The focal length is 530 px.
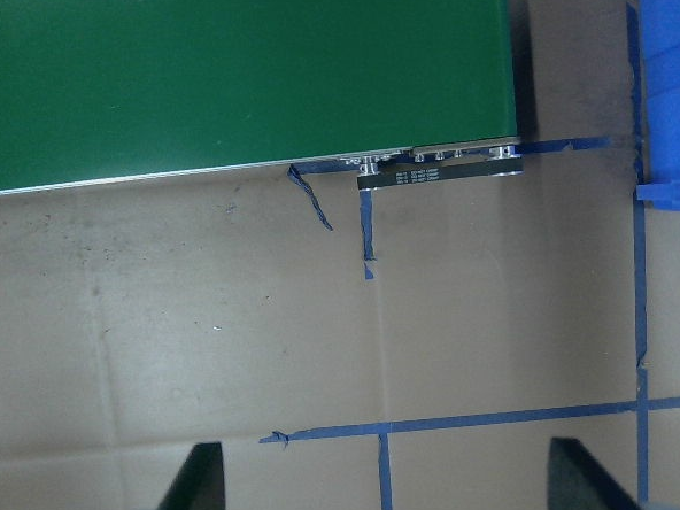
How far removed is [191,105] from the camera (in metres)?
0.388

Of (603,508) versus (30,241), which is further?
(30,241)

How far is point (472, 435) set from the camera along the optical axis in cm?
48.4

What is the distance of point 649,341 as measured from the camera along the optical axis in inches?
18.70

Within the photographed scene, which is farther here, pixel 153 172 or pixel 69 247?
pixel 69 247

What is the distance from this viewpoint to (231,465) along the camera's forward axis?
48.8 centimetres

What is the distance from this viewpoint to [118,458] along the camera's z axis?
1.602ft

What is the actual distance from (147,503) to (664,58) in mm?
584

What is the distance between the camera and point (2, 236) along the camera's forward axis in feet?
1.533

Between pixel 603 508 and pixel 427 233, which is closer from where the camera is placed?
pixel 603 508

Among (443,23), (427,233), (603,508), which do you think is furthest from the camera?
(427,233)

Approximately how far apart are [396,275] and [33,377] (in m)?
0.339

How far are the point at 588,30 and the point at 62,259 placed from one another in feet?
1.612

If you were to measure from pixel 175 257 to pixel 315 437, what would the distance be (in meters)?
0.204

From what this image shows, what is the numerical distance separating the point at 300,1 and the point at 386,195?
0.548ft

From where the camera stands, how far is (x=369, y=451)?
487 millimetres

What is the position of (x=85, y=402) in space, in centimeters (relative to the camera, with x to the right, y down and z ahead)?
(-23.0, 13.4, 48.3)

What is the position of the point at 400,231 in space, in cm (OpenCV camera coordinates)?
(5.3, -2.1, 46.6)

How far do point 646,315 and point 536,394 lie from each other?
4.70 inches

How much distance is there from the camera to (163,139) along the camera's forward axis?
1.280 feet

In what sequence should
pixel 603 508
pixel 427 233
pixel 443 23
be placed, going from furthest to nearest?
pixel 427 233 → pixel 443 23 → pixel 603 508

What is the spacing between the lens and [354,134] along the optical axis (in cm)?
38.9

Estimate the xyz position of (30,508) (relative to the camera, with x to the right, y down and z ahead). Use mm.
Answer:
(-288, 236, 494)
